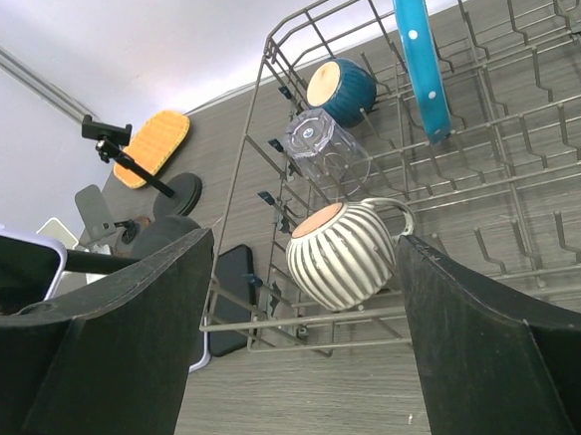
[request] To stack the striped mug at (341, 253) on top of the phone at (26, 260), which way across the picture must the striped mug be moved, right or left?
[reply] left
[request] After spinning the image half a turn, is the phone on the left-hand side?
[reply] no
